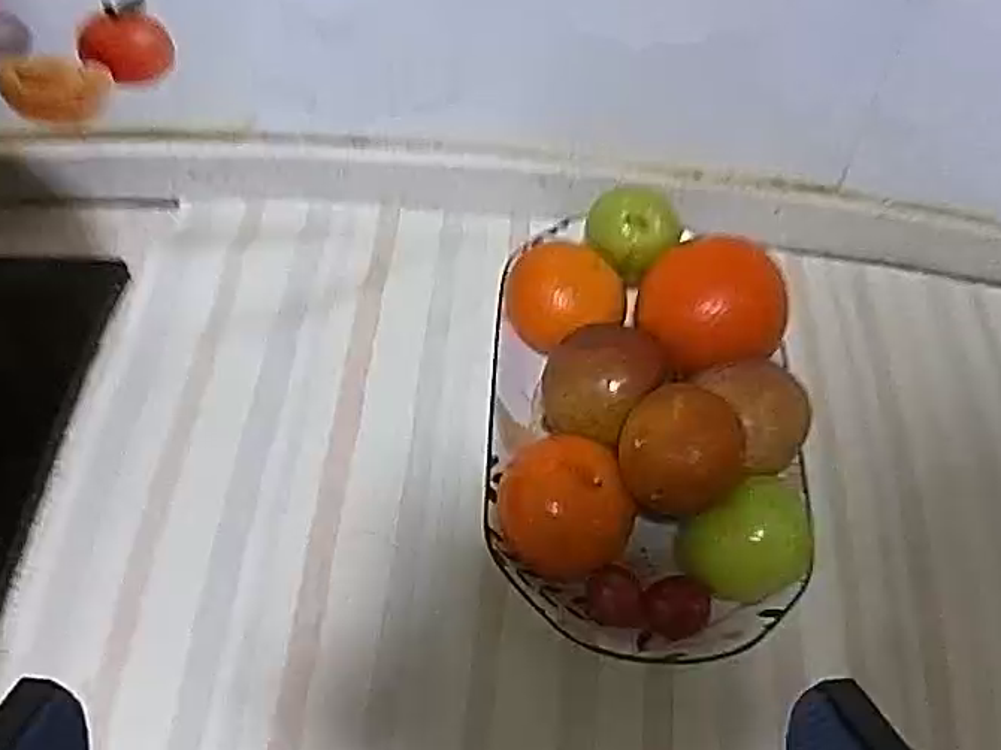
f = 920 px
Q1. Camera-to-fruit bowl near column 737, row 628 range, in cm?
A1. The picture puts the fruit bowl near column 737, row 628 at a depth of 38.4cm.

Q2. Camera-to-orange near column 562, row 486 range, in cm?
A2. The picture puts the orange near column 562, row 486 at a depth of 38.5cm.

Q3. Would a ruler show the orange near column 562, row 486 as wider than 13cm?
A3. no

